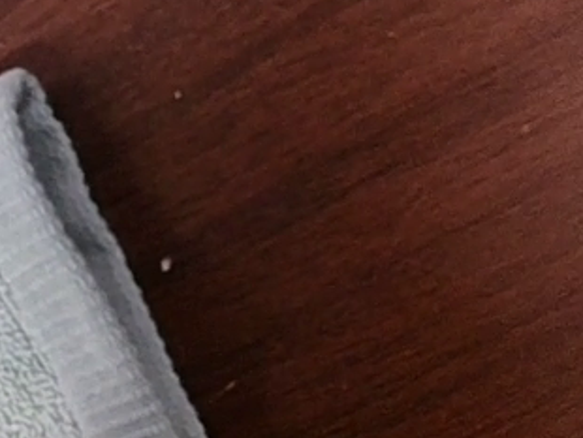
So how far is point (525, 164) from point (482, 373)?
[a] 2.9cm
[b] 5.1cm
[a] 2.9cm
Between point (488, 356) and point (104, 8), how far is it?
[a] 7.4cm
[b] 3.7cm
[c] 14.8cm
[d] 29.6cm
[a] 7.4cm
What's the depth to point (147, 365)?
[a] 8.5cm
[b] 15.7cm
[a] 8.5cm
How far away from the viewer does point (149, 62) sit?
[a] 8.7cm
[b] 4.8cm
[a] 8.7cm
